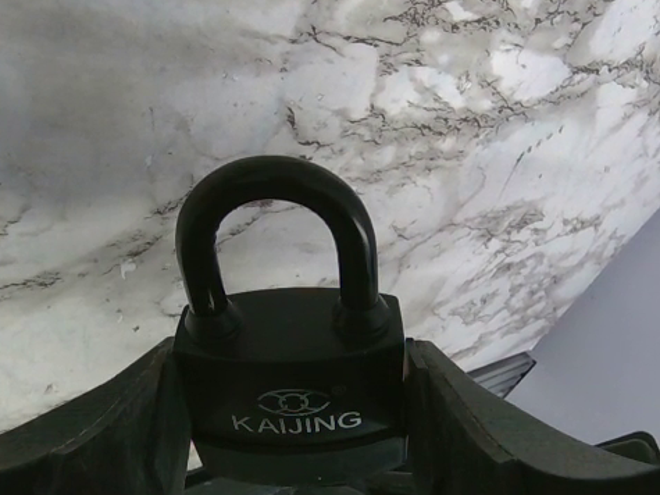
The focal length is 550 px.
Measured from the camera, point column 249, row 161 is 10 cm away.
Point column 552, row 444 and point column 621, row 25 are 29 cm apart.
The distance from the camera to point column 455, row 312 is 44 cm.
